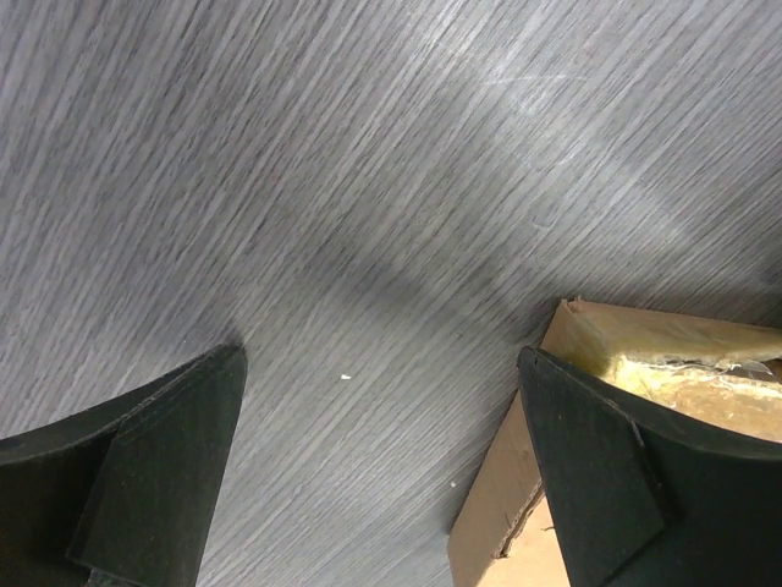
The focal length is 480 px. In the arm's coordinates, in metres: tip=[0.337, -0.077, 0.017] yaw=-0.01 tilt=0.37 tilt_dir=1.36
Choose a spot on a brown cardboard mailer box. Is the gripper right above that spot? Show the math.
Brown cardboard mailer box: at (712, 369)
Spot straight below the gripper: (380, 343)
Error right in the image: about 0.088 m
Error up in the image: about 0.009 m (measured in the arm's xy plane; from this camera angle, the point appears below the landing spot)
Image right, in the arm's axes = (cos(yaw), sin(yaw)) = (cos(-0.01), sin(-0.01)) = (1.000, -0.010)
Image up, in the arm's axes = (-sin(yaw), cos(yaw)) = (0.010, 1.000)
Move = error right * image right + error up * image up = 0.088 * (1.000, -0.010) + 0.009 * (0.010, 1.000) = (0.088, 0.008) m
New position = tip + move = (0.337, -0.077) + (0.088, 0.008) = (0.425, -0.069) m
Distance to move = sqrt(0.088^2 + 0.008^2) = 0.088 m
Lined up (within 0.02 m)? 0.088 >= 0.02, so no
